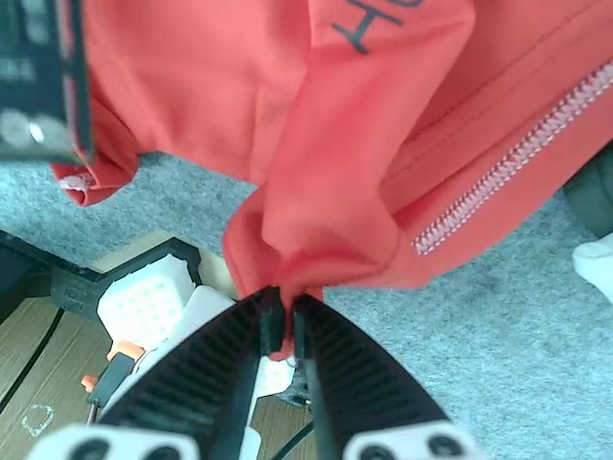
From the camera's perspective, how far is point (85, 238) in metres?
0.218

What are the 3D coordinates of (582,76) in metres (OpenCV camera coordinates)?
(0.074, -0.043, 0.120)

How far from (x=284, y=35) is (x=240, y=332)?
8.9cm

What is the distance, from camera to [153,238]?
0.692ft

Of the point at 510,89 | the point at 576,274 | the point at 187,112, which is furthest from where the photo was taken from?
the point at 576,274

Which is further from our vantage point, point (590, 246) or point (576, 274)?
point (576, 274)

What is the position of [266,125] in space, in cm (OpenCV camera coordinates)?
(-1.7, -3.7, 15.1)

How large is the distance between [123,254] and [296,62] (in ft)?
0.470

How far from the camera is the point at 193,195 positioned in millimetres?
189

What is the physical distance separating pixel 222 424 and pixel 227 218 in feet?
0.394

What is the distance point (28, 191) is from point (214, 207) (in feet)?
0.306

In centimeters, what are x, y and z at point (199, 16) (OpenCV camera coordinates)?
(-3.6, -6.6, 13.5)

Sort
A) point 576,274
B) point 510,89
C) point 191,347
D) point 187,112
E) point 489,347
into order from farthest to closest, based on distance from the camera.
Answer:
1. point 489,347
2. point 576,274
3. point 187,112
4. point 510,89
5. point 191,347

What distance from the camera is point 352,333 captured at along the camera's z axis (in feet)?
0.365

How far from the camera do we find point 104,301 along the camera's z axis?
219 millimetres

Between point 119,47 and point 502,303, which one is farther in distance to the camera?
point 502,303

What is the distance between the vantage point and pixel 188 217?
7.75 inches

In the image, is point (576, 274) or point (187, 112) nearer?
point (187, 112)

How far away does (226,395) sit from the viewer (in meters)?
0.089

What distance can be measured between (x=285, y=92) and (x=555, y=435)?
24.1 cm

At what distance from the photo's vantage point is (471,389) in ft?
0.767

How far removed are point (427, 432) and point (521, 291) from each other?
132 millimetres

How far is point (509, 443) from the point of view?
0.258 metres
